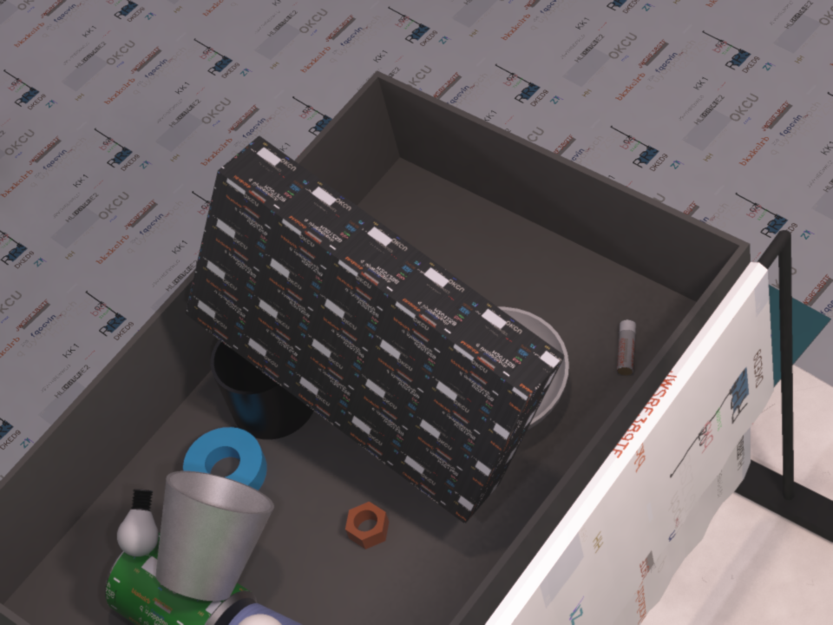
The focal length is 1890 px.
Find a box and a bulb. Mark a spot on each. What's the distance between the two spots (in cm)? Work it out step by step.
Box: at (366, 329), depth ≈ 144.6 cm
Bulb: at (139, 526), depth ≈ 152.6 cm
Offset across the image ≈ 24.5 cm
Depth offset = 152.6 - 144.6 = 8.0 cm
Distance = √(offset across the image² + depth offset²) = √(24.5² + 8.0²) = 25.8 cm
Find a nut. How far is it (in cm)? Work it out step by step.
Pixel: (362, 516)
Opposite edges: (347, 533), (387, 517)
Apparent span = √((387 - 347)² + (533 - 517)²) = 43 px
Actual span ≈ 3.6 cm
Distance from the camera = focal length · actual span / apparent span = 1890 · 3.6 / 43 = 158.2 cm
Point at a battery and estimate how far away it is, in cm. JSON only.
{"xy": [626, 347], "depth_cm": 165.5}
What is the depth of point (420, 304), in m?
1.41
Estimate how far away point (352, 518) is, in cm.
159.9
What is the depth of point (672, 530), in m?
1.30
